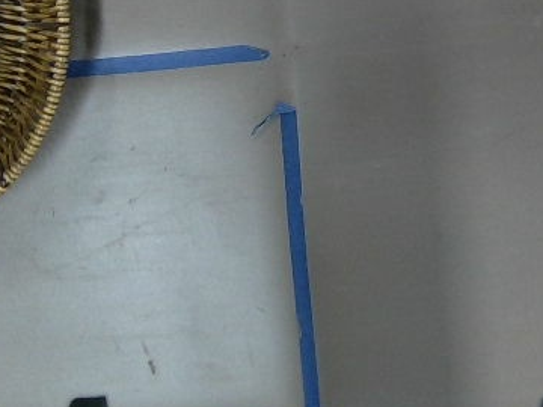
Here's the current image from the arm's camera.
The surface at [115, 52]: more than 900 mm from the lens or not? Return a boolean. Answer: false
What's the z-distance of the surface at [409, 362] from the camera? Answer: Roughly 449 mm.
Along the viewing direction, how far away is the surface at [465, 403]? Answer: The surface at [465, 403] sits about 455 mm away.
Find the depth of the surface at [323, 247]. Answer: I'd say 433 mm.
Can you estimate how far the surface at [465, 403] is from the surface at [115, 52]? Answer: 311 mm
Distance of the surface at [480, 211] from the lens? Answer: Approximately 429 mm.
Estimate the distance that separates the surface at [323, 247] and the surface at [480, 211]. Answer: I'd say 98 mm.
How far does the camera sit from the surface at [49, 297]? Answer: 439 mm or so.
